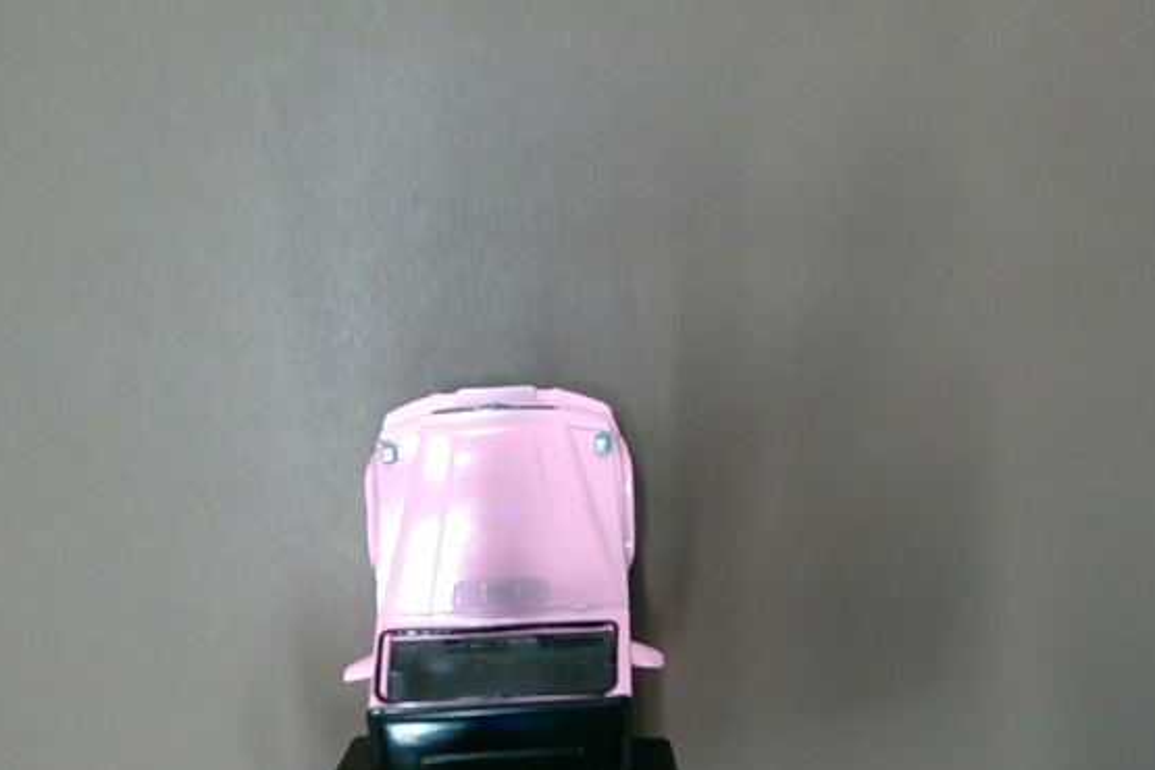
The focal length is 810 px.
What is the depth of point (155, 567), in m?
0.175
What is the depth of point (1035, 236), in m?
0.171
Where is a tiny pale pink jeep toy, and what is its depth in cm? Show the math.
Position in the image: (496, 485)
Edge pixels: (490, 387), (505, 699)
Apparent size = sqrt((505 - 490)^2 + (699 - 387)^2) = 312 px
Actual size: about 5.7 cm
Distance = focal length * actual size / apparent size = 810 * 5.7 / 312 = 14.8 cm
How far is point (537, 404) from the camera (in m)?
0.153
